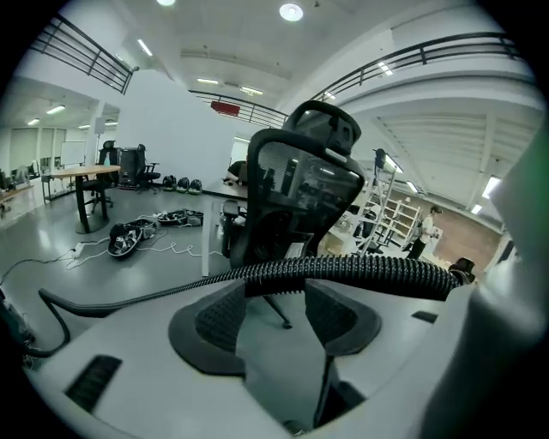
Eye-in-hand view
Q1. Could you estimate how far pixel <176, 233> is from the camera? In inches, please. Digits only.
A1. 56.9

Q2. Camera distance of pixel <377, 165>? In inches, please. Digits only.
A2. 53.0

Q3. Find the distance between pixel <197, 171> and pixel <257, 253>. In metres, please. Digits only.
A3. 3.742

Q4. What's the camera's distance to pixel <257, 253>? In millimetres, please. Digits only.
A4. 570

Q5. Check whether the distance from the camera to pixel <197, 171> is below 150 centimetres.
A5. no

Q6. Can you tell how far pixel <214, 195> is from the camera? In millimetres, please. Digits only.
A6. 807

